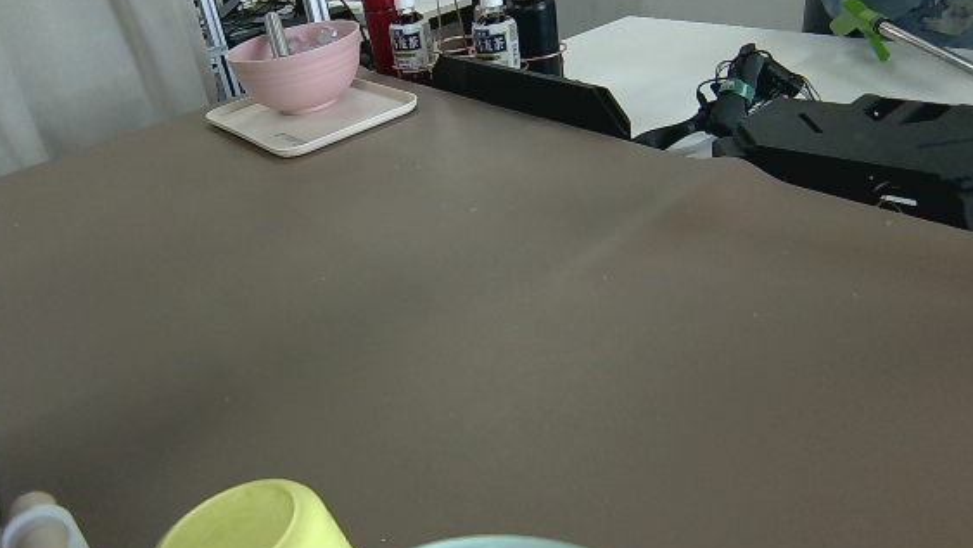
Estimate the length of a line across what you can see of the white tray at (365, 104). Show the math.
Actual size ≈ 26.5 cm
Edge pixels: (231, 132), (415, 104)
Size in pixels = √((415 - 231)² + (132 - 104)²) = 186 px
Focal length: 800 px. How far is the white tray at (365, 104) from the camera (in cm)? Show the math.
Depth = focal length · actual size / size in pixels = 800 · 26.5 / 186 = 114.0 cm
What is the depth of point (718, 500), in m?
0.417
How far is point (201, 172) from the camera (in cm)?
103.8
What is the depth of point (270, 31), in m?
1.183
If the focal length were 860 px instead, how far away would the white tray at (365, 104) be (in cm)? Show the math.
Depth = focal length · actual size / size in pixels = 860 · 26.5 / 186 = 122.5 cm
